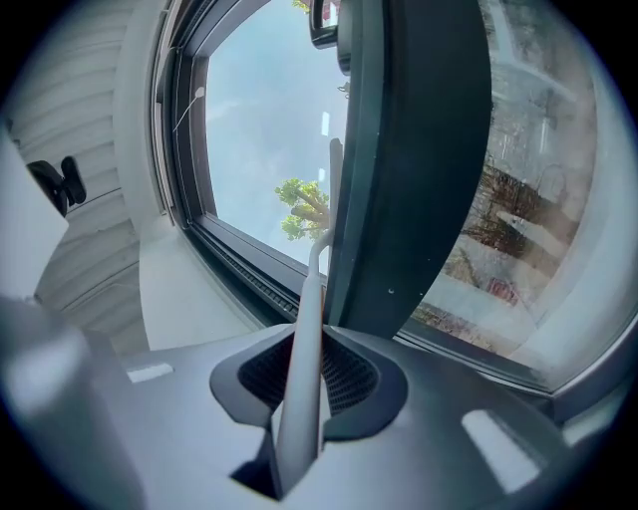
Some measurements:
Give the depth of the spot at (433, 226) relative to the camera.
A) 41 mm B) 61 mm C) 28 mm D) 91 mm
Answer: D
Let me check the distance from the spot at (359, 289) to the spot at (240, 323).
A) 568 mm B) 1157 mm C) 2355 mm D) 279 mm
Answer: D
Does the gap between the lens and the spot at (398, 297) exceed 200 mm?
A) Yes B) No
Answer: B
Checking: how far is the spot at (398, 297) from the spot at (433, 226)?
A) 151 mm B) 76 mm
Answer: B
